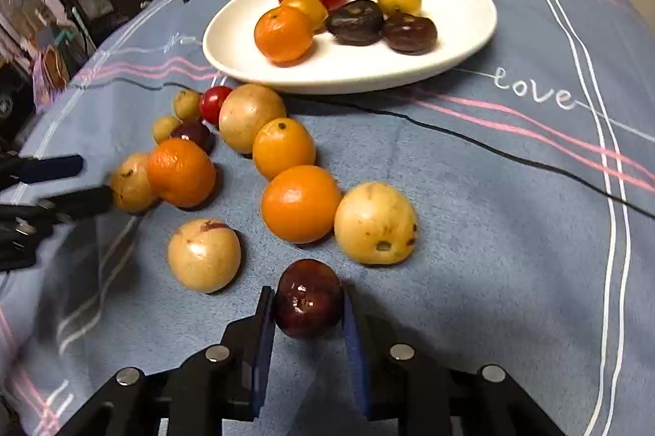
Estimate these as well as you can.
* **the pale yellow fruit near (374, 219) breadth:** 3.6 centimeters
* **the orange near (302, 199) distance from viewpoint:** 13.8 centimeters
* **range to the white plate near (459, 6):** 19.9 centimeters
